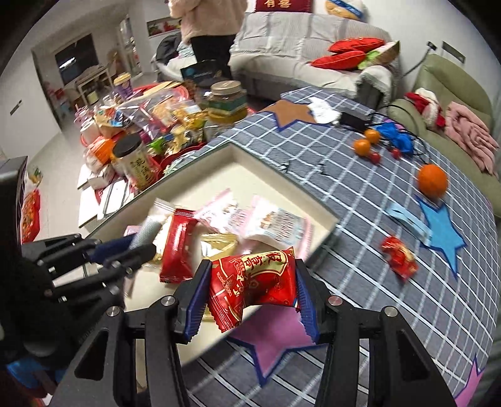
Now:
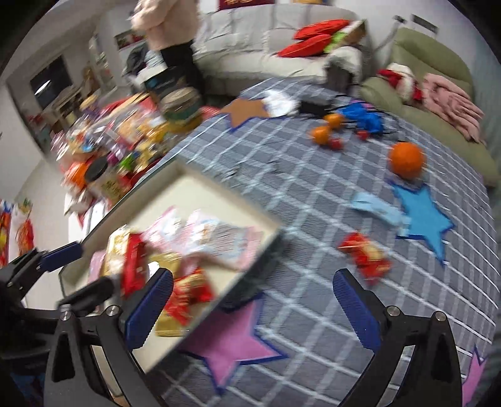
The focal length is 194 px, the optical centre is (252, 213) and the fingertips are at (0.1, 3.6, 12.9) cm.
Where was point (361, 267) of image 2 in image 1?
[394, 266]
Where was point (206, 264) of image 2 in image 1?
[264, 248]
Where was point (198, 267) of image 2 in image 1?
[254, 251]
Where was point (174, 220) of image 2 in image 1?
[230, 202]
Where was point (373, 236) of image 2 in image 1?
[404, 241]
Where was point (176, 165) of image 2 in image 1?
[230, 150]
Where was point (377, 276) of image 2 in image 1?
[408, 276]
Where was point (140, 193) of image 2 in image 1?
[186, 172]
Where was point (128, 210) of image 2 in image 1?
[170, 189]
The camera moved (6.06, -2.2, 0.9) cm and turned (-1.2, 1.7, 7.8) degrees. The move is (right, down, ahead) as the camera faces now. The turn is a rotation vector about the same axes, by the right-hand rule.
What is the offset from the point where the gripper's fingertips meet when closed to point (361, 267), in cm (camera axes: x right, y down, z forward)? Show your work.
Same point in image 1: (394, 266)
Lens distortion: too large to triangulate
Depth by eye ≈ 19.0 cm
Right of the camera ≈ 12.4 cm
Down from the camera ≈ 6.1 cm
From the fingertips = (right, down, depth) - fingertips = (12.4, 6.1, 19.0) - (0.1, 3.6, 12.9) = (12.3, 2.5, 6.1) cm
Would the fingertips close on that exact spot? no
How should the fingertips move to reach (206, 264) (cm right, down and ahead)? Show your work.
Same point in image 1: (264, 248)
Lens distortion: small
Corrected for the turn = (264, 248) rotated by (1.2, -1.7, -7.8) degrees = (263, 242)
Shift in x = 263 - 206 = 57 px
Pixels from centre = 263 - 252 = 11 px
Depth = (focal length * move right - pixels from centre * move ahead) / shift = (194 * 6.06 - 11 * 0.9) / 57 = (1175.64 - 9.9) / 57 = 1165.74 / 57 = 20.5 cm
Right of the camera ≈ -5.2 cm
Down from the camera ≈ 5.6 cm
From the fingertips = (right, down, depth) - fingertips = (-5.2, 5.6, 20.5) - (0.1, 3.6, 12.9) = (-5.3, 2.0, 7.6) cm
Would the fingertips close on that exact spot? no
